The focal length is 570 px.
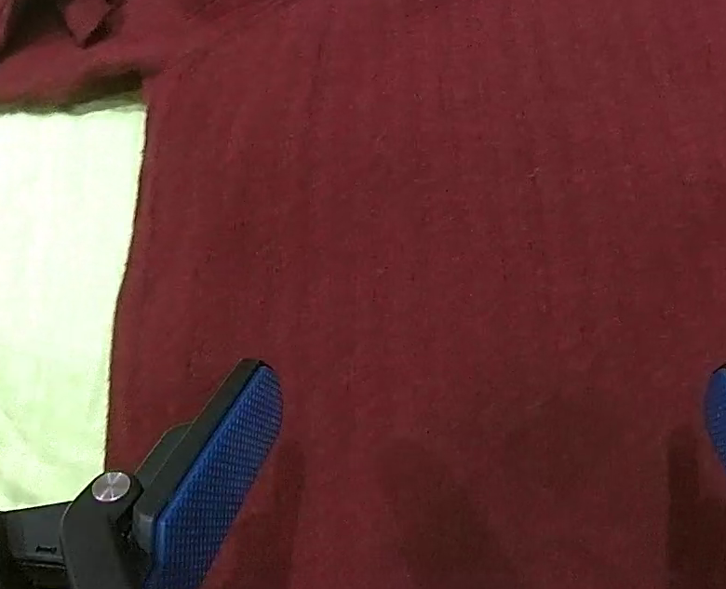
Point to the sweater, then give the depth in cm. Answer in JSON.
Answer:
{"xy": [598, 141], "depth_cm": 15.5}

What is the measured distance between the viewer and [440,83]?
0.178m

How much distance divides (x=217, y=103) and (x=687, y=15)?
0.573 feet

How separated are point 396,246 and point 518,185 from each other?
1.54 inches

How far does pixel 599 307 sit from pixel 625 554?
0.211ft

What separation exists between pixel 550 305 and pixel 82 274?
0.580 ft

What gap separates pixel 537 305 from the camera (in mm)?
145

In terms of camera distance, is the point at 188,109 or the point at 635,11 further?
the point at 188,109

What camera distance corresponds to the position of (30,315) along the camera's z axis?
0.710 ft

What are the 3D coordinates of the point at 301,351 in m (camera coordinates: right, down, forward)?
(-0.018, 0.016, 0.161)

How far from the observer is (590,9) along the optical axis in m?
0.172

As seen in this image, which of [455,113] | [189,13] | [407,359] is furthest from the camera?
[189,13]

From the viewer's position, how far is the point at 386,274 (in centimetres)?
16.1

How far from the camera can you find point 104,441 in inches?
7.29

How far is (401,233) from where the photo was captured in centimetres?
16.4

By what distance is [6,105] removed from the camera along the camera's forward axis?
0.280 m

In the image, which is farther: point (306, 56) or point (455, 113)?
point (306, 56)

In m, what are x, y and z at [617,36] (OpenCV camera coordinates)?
(0.083, -0.086, 0.165)
